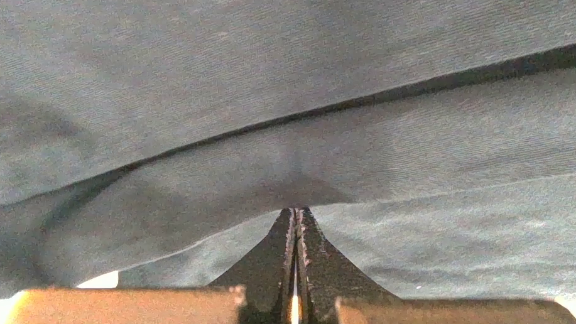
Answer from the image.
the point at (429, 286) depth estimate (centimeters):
19.4
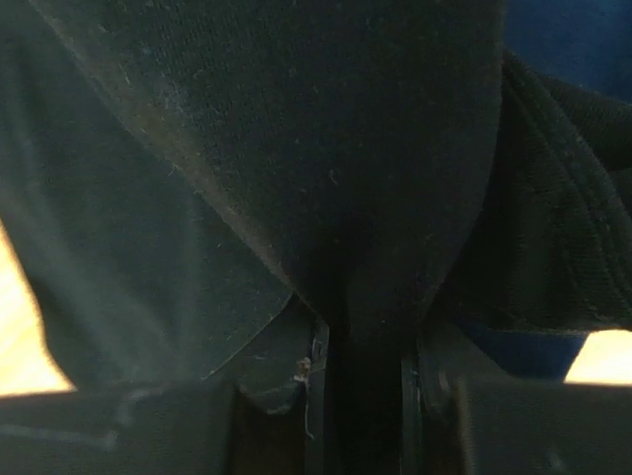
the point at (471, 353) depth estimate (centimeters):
8.7
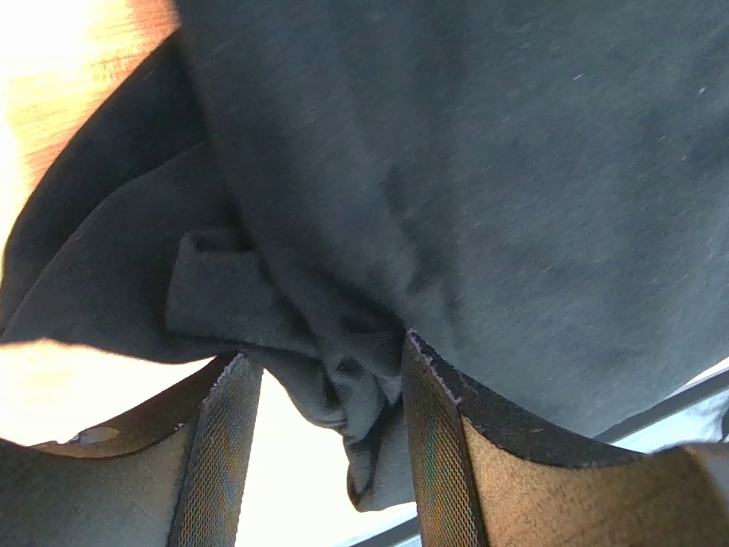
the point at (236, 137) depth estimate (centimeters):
10.9
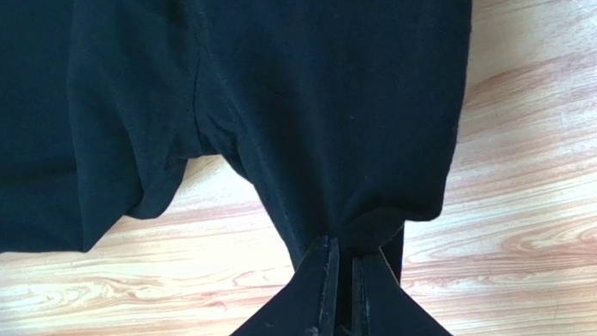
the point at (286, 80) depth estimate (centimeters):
27.0
